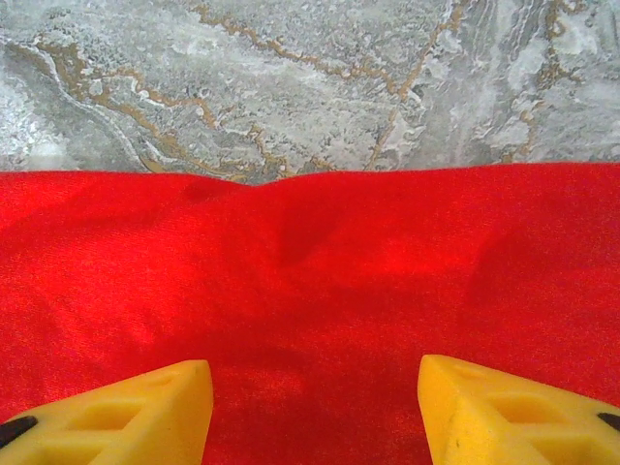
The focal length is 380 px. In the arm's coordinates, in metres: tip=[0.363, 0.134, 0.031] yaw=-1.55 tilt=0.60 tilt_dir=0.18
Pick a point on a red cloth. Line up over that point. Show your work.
Red cloth: at (313, 286)
Where the gripper would land: (319, 367)
Offset right in the picture ≈ -0.002 m
Offset up in the picture ≈ 0.022 m
Picture right, in the arm's axes = (cos(yaw), sin(yaw)) = (cos(-1.55), sin(-1.55)) = (0.021, -1.000)
Picture up, in the arm's axes = (-sin(yaw), cos(yaw)) = (1.000, 0.021)
Move = offset right × picture right + offset up × picture up = -0.002 × (0.021, -1.000) + 0.022 × (1.000, 0.021) = (0.022, 0.002) m
New position = tip + move = (0.363, 0.134) + (0.022, 0.002) = (0.385, 0.136) m
Distance to move = √(0.022² + 0.002²) = 0.022 m
Lined up before the move (within 0.02 m)? 0.022 ≥ 0.02, so no
